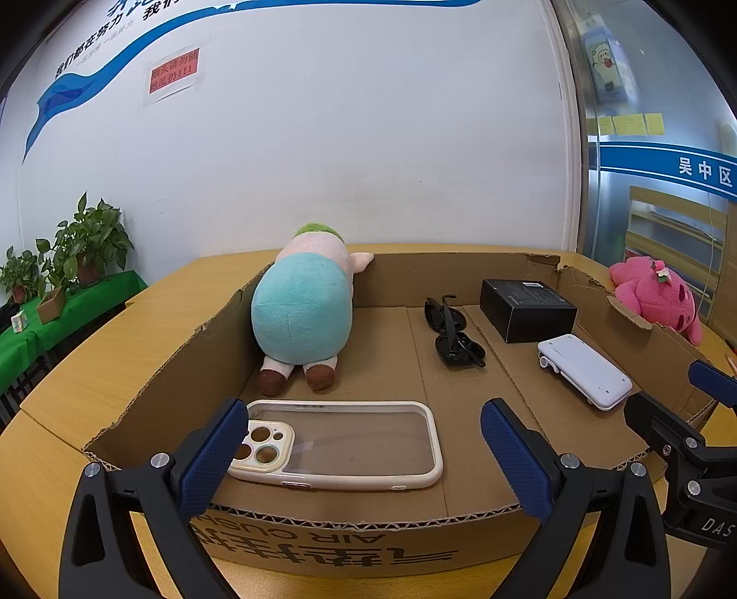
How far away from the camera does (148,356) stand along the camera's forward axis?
305 mm

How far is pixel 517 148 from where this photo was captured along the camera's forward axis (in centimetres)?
70.6

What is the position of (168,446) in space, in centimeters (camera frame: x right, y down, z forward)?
(-12.0, 7.8, 12.8)

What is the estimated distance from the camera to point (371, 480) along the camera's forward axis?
0.15m

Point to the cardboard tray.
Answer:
[152,382]

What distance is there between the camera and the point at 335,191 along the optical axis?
0.79 metres

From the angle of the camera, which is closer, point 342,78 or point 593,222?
point 342,78

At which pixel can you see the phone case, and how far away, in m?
[338, 444], 0.184 m

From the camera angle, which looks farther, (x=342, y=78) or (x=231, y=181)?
(x=231, y=181)

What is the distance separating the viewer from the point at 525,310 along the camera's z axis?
280 millimetres

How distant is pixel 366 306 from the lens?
400 mm

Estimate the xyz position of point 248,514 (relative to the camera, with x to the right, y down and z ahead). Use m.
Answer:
(-0.045, 0.076, 0.083)

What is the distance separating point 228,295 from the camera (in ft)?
1.64

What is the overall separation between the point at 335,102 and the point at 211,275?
0.61 meters

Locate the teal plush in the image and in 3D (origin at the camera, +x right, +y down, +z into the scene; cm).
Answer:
(302,308), at (-5.0, -0.7, 22.5)

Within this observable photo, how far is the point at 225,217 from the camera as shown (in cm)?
80.5

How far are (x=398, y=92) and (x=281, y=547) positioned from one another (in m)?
0.96

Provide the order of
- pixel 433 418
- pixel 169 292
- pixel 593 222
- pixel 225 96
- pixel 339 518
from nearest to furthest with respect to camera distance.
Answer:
1. pixel 339 518
2. pixel 433 418
3. pixel 169 292
4. pixel 225 96
5. pixel 593 222

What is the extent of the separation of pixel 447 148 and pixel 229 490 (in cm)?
91.7

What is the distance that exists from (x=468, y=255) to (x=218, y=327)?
0.33m
